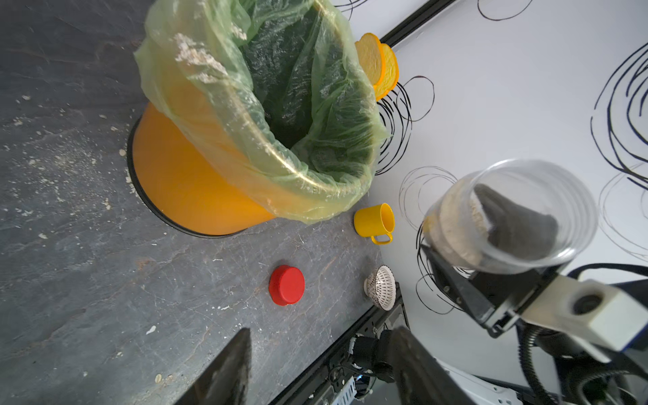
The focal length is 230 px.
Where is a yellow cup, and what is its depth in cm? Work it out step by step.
Location: (374, 222)
Opposite edges: (356, 230), (394, 221)
Span in pixels = √((394 − 356)² + (230 − 221)²) = 39 px
Real span ≈ 11.4 cm
Distance from the camera = focal length × real span / span in pixels = 230 × 11.4 / 39 = 67.2 cm
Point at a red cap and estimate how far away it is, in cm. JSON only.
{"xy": [287, 280], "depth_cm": 43.4}
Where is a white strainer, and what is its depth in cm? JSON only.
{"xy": [379, 296], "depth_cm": 64.1}
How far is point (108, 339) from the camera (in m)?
0.27
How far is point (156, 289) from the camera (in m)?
0.31
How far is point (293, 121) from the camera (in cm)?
37.7
